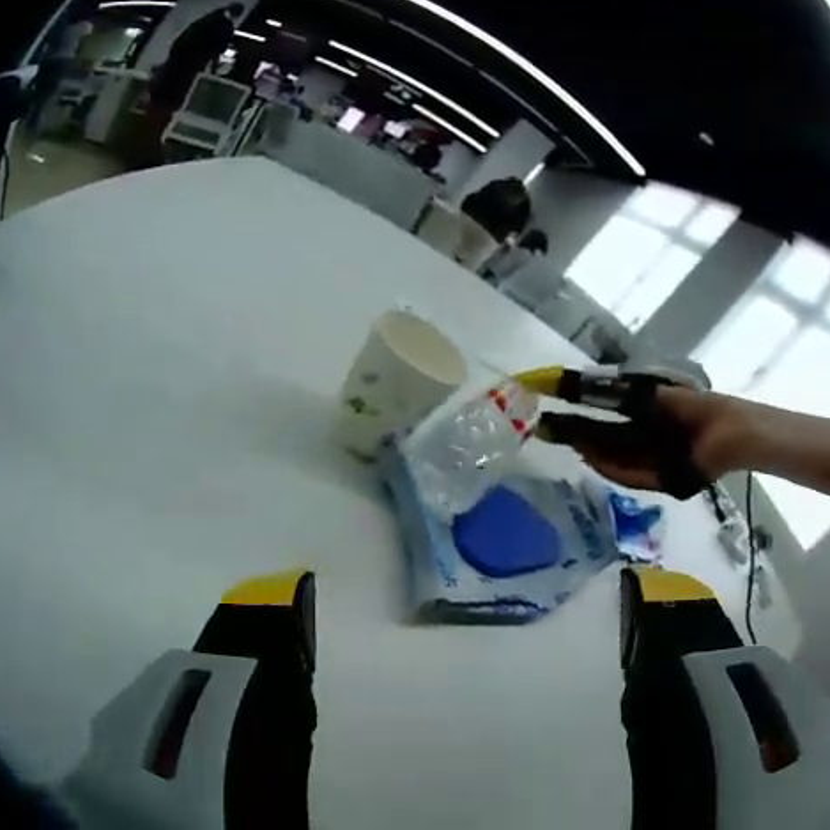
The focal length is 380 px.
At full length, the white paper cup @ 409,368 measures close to 9.8 centimeters.
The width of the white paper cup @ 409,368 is 5.2 centimeters.
